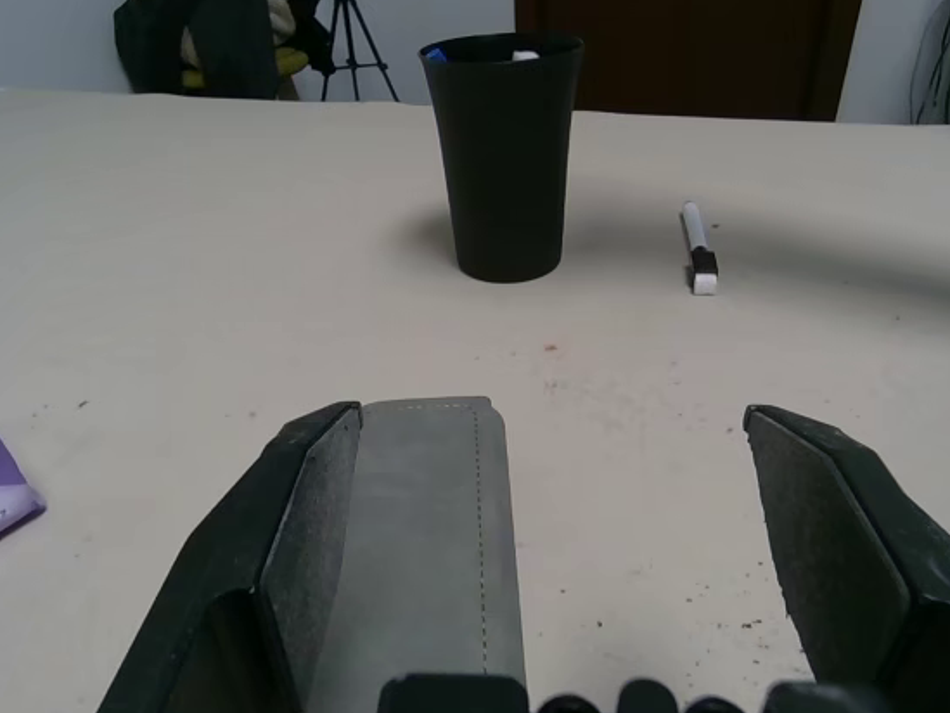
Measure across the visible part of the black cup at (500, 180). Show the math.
Actual size ≈ 13.3 cm
Opposite edges: (500, 35), (500, 281)
Size in pixels = 281 − 35 = 246 px
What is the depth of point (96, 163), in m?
0.611
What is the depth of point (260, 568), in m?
0.078
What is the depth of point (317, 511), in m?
0.098
